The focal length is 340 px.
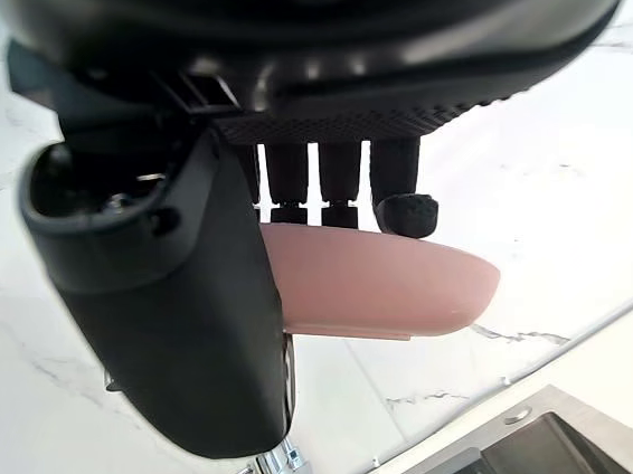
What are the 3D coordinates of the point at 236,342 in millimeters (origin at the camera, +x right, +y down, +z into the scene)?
(-14, 19, 60)

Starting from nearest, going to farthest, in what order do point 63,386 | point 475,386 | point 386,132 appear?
point 386,132 → point 475,386 → point 63,386

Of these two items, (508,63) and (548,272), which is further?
(548,272)

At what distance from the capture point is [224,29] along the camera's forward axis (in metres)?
0.044

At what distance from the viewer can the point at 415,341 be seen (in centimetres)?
47.7

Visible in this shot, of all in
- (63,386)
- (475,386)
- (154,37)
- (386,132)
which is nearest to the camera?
(154,37)

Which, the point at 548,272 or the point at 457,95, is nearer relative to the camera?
the point at 457,95

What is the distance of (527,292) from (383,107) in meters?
0.475

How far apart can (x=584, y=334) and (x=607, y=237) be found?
0.127 m

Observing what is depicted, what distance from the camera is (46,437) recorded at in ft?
2.066

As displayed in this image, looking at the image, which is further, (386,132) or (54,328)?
(54,328)

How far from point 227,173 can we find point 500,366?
1.601 ft

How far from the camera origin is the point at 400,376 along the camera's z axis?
474mm

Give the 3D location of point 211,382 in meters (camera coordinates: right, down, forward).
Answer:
(-0.019, 0.026, 0.061)

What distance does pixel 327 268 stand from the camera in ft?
0.305

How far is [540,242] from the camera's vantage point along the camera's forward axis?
453 millimetres

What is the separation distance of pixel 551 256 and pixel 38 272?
0.942 m

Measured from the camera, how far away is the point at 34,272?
72.2 centimetres

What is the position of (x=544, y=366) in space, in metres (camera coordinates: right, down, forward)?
(0.281, 0.160, 0.422)

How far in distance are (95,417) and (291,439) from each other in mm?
373

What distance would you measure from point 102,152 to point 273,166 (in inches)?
2.99

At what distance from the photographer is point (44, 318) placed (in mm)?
685

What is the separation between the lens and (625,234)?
0.424 m
